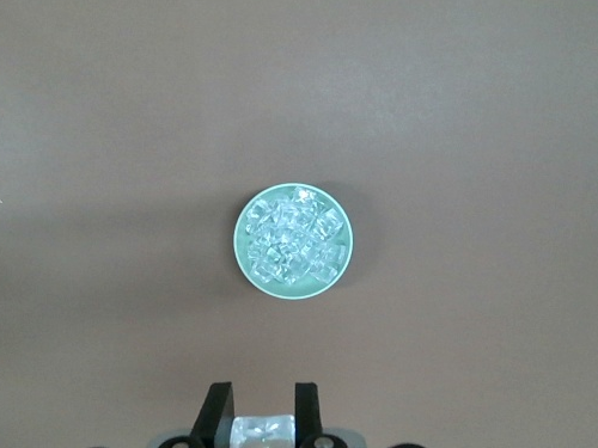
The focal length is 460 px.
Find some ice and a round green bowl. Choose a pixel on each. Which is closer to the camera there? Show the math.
Ice: pixel (262, 441), depth ≈ 14.4 cm
Round green bowl: pixel (307, 286), depth ≈ 54.3 cm
Comparison: 14.4 < 54.3
Closer to the camera: ice
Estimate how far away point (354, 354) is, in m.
0.607
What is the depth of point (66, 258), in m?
0.587
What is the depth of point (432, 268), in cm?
58.1
